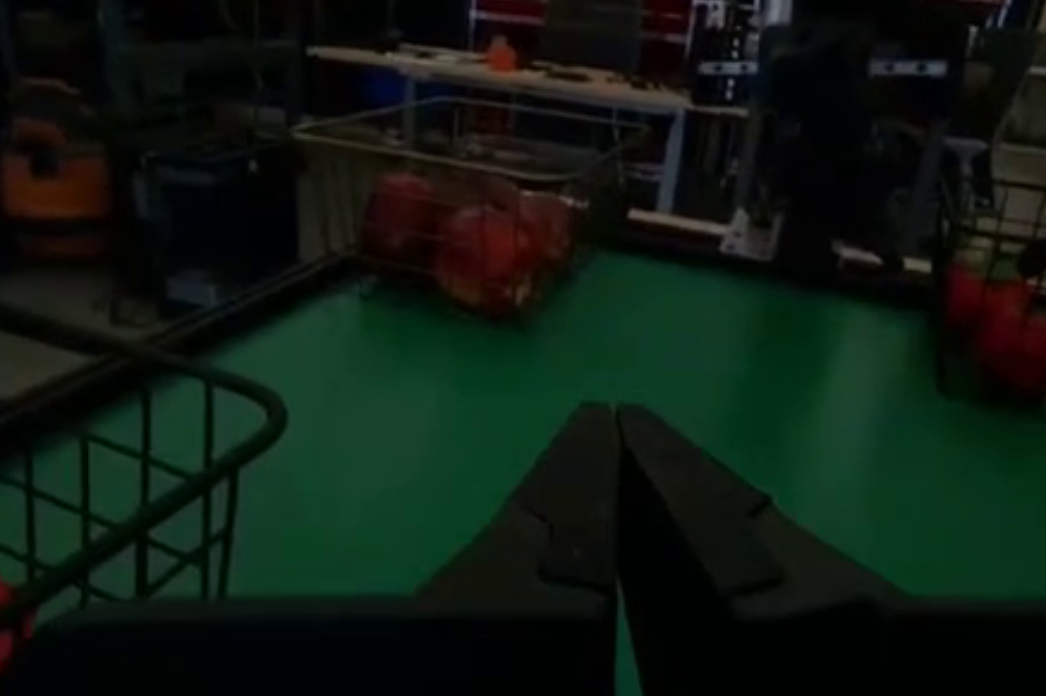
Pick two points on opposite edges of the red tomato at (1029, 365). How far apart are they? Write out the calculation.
True size: about 5.7 cm
Endpoints: (1029, 314), (1029, 398)
Size in the image = 398 - 314 = 84 px
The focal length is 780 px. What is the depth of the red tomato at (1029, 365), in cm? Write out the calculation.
Distance = focal length * true size / size in the image = 780 * 5.7 / 84 = 52.9 cm
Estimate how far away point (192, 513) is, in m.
0.349
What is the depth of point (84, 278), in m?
2.860
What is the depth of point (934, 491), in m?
0.418
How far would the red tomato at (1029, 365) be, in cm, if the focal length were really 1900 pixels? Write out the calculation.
Distance = focal length * true size / size in the image = 1900 * 5.7 / 84 = 128.9 cm
